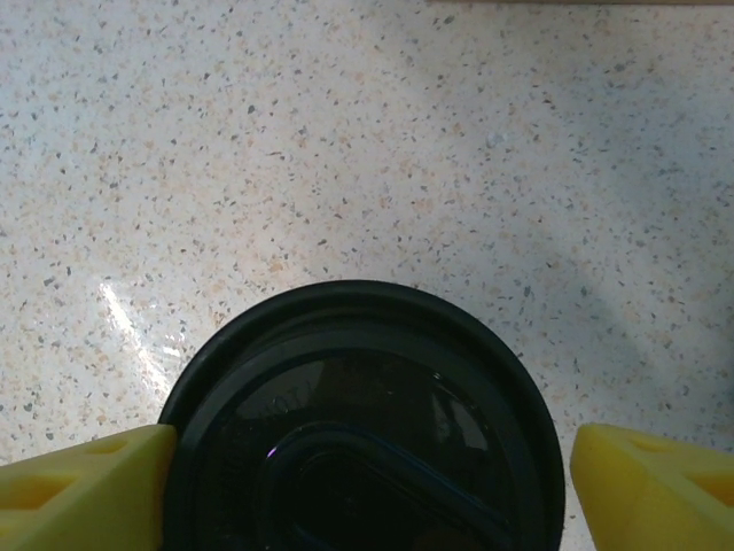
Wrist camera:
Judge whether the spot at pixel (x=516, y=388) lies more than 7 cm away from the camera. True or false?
true

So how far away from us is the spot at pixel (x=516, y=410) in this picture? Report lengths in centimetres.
Estimated at 9.2 cm.

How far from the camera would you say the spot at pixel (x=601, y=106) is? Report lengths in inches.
That's 8.4 in.

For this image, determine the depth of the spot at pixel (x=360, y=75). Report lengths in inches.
The camera is 8.5 in from the spot at pixel (x=360, y=75).

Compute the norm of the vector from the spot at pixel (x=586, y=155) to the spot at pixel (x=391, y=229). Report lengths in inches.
Looks like 3.9 in.

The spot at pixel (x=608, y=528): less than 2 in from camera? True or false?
false

